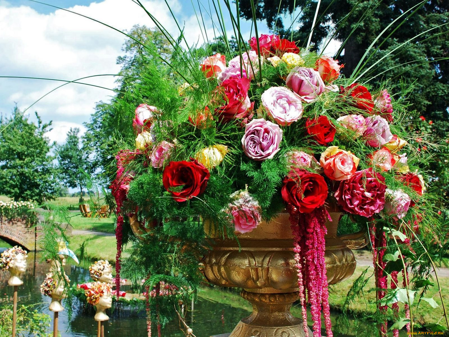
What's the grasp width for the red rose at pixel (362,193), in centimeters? about 11 cm
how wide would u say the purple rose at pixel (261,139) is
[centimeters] about 8 cm
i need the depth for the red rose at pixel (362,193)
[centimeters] about 129 cm
